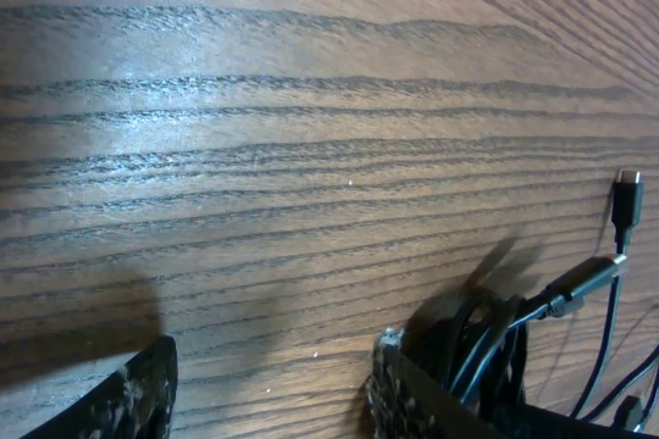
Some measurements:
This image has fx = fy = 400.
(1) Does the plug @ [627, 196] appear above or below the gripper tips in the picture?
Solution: Above
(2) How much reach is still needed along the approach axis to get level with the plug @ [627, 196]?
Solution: 13 cm
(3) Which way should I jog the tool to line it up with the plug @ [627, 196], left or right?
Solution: Right
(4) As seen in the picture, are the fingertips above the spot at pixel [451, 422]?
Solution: Yes
